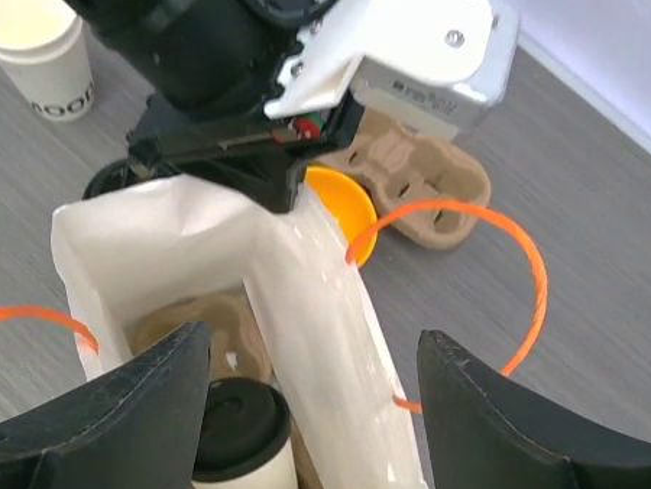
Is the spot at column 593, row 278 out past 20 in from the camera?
yep

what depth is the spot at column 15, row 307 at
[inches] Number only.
20

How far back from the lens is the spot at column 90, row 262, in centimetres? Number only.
29

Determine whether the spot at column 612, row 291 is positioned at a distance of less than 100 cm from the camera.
yep

